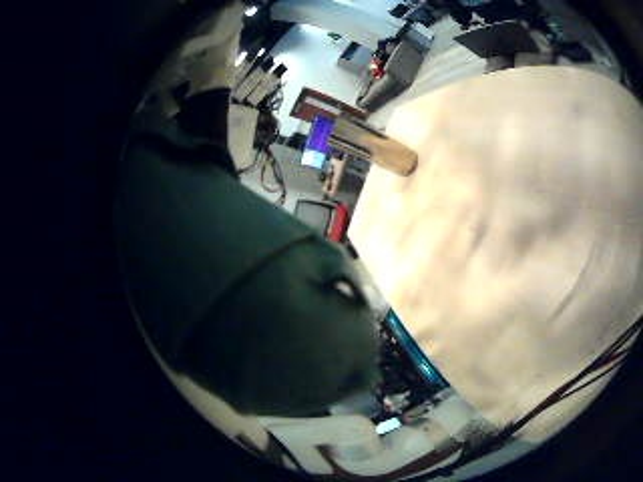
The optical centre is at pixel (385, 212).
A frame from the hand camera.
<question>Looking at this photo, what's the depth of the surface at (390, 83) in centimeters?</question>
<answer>192.1</answer>
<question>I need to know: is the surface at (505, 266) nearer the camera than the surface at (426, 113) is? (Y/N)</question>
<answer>Y</answer>
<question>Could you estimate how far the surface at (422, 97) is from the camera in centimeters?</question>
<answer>53.8</answer>
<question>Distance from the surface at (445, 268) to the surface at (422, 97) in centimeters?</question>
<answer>65.8</answer>
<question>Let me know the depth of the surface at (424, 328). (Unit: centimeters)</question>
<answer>30.1</answer>
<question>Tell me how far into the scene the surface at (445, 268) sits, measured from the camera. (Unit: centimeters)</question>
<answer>31.2</answer>
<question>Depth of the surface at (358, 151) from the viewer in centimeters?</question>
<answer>40.2</answer>
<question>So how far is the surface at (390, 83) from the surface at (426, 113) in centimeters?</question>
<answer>219.7</answer>
